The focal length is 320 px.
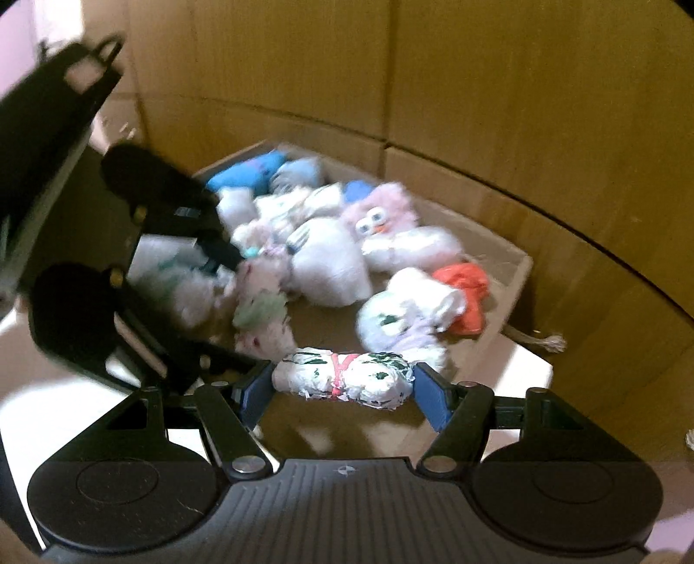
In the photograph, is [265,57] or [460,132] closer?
[460,132]

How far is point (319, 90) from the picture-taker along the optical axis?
266 millimetres

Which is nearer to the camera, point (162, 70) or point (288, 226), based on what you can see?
point (288, 226)

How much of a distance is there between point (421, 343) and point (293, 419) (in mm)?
86

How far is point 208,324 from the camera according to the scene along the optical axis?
21.4cm

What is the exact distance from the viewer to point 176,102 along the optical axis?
0.427 m

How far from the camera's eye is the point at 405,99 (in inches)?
8.56

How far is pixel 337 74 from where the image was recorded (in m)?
0.242

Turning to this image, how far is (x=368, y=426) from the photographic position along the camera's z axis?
175 mm

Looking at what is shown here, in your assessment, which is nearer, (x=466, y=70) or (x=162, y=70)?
(x=466, y=70)

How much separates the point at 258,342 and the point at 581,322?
245 millimetres

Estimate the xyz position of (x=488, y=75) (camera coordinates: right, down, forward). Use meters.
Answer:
(0.092, -0.142, 0.163)

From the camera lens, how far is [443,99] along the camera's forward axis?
0.197 m

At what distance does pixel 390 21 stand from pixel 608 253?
9.16 inches

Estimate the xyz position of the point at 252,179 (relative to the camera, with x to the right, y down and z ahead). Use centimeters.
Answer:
(-9.4, -11.0, 29.4)

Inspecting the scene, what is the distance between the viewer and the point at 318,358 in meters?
0.125

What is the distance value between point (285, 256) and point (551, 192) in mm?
191

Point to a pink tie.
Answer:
[338, 369]
